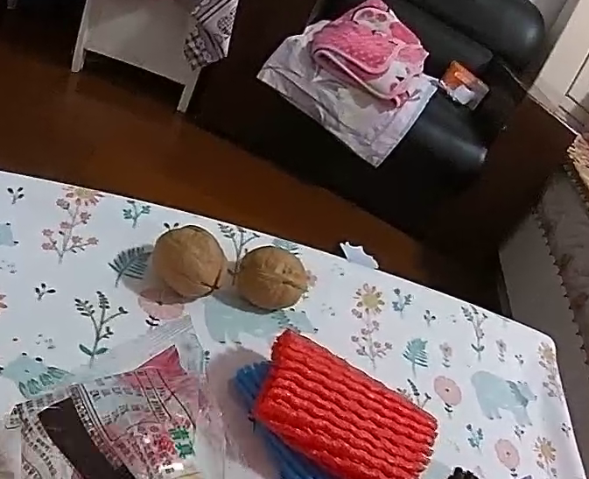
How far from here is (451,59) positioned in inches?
64.46

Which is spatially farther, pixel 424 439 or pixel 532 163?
pixel 532 163

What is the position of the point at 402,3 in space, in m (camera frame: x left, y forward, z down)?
(-0.383, 1.647, -0.788)

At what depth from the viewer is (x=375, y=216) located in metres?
1.527

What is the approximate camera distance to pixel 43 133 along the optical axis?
48.68 inches

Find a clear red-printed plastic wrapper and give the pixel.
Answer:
[150,454]

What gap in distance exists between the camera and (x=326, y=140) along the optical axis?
143.1cm

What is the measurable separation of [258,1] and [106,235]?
3.865 ft

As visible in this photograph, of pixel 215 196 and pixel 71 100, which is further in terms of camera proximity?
pixel 71 100

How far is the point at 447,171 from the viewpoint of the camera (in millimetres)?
1398

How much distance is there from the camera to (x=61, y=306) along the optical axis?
0.237 m

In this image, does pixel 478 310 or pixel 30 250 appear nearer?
pixel 30 250

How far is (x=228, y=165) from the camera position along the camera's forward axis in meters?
1.428

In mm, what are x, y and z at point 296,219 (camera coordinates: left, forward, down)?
(-5, 1355, -50)

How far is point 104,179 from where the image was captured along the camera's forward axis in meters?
1.183

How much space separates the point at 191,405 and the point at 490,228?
146.6 centimetres

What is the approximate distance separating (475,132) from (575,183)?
30.3cm

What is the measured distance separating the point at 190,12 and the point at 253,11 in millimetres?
188
